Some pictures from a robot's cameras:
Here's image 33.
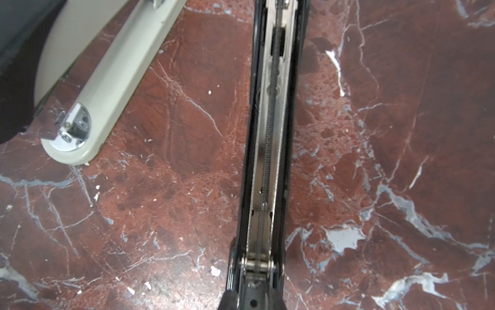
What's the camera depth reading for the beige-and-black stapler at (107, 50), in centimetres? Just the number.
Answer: 15.1
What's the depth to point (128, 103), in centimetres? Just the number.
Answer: 14.7
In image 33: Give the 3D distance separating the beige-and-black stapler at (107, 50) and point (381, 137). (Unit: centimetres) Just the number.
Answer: 17.6
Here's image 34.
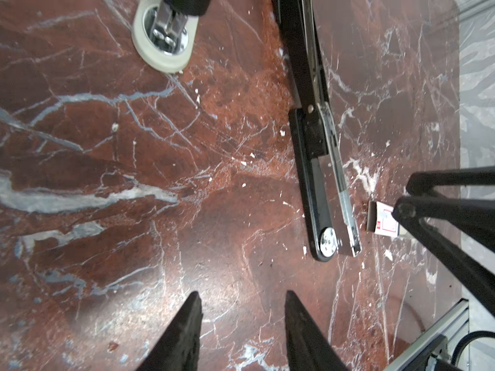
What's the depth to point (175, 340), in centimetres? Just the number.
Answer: 6.6
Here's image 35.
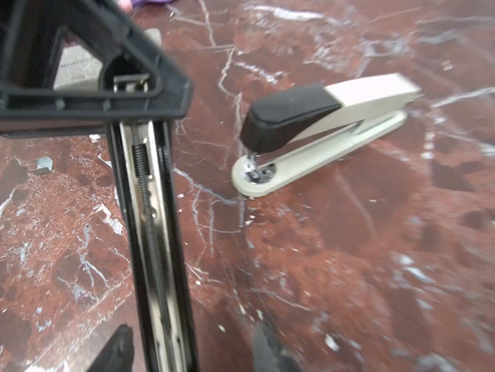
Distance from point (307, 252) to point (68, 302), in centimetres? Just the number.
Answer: 17.4
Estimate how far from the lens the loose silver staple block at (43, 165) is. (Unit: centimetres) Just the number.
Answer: 22.3
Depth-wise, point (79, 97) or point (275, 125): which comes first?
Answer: point (79, 97)
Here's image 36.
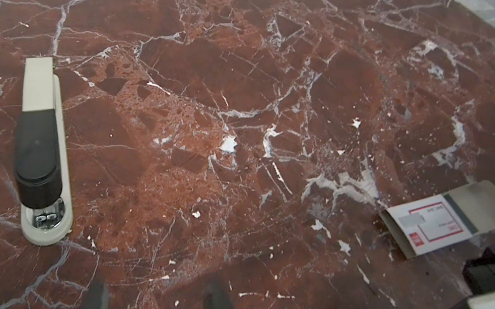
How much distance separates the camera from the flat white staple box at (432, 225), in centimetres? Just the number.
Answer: 35.6
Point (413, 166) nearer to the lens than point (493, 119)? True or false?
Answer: True
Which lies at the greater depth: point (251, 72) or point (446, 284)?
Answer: point (251, 72)
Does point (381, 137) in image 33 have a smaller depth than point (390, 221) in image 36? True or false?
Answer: True
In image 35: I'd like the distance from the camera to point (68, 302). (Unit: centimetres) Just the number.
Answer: 16.5
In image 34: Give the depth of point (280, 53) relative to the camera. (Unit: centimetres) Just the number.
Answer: 20.2
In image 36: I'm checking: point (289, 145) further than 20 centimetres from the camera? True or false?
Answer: True
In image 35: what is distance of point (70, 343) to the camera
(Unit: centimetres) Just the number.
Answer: 15.4
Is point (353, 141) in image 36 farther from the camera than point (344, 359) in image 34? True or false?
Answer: True
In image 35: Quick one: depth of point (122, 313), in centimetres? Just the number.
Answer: 16.5
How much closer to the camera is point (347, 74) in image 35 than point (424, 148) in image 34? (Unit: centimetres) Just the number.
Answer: 11.6
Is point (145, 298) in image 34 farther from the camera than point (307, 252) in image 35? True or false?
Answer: False
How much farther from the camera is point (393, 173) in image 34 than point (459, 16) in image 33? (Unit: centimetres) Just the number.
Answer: 19.7
